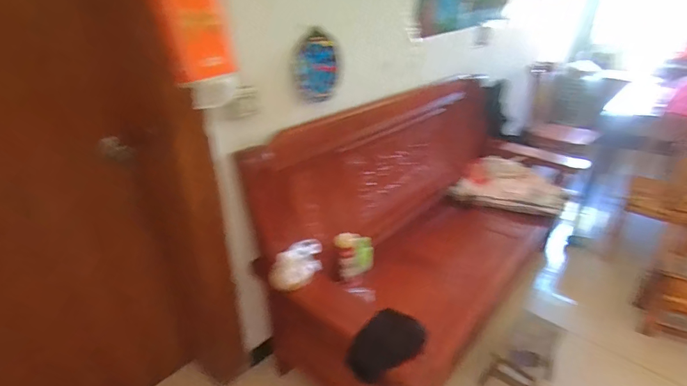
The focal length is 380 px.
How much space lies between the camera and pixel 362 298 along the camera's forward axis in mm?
1431

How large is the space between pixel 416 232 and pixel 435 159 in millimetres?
419

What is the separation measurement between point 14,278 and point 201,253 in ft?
1.89

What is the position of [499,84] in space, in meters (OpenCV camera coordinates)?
(0.947, -0.659, 2.322)

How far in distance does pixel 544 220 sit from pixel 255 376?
1.54 metres

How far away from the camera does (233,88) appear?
3.445ft

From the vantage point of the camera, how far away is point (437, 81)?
6.702 ft

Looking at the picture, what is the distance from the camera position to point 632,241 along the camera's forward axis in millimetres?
2139

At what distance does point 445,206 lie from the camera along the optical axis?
6.691 feet

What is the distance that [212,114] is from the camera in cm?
108.4

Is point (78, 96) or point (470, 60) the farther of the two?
point (470, 60)

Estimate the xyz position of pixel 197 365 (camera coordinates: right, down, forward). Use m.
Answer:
(-0.606, 0.717, 1.583)

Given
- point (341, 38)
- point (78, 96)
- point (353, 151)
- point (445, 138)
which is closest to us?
point (78, 96)

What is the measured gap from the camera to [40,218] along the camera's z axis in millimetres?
1200

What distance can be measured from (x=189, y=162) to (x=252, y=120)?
0.34 m

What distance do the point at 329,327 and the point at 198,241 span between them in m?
0.62

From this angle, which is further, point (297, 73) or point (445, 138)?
point (445, 138)

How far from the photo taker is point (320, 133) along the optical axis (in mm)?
1459

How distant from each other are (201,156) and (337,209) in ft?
1.85

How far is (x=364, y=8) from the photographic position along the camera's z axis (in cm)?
146.5

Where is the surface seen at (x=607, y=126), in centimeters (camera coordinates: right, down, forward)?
(166.6, -41.8, 241.2)

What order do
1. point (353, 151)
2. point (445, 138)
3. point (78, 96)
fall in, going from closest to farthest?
point (78, 96) < point (353, 151) < point (445, 138)

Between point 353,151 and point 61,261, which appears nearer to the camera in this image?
point 61,261
